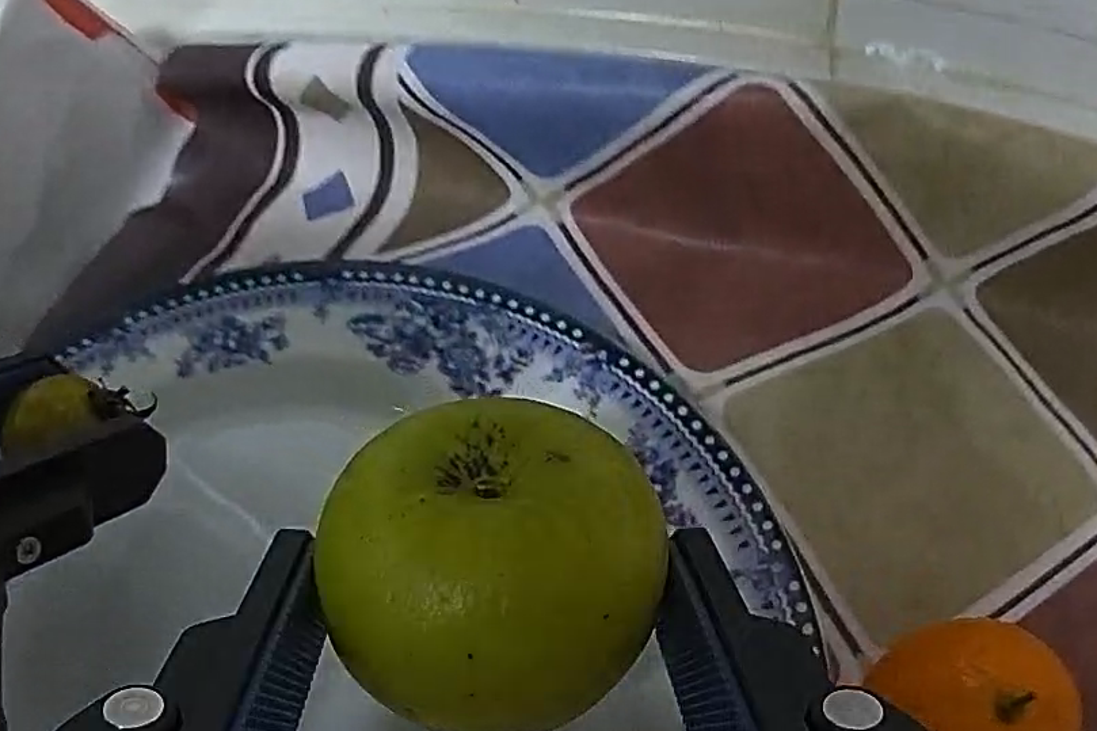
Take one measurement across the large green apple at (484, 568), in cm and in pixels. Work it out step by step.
Real size ≈ 4.6 cm
Endpoints: (315, 568), (665, 568)
Size in pixels = 665 − 315 = 350 px
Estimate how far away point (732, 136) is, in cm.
19.3
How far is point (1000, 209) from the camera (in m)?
0.174
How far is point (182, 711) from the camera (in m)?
0.076
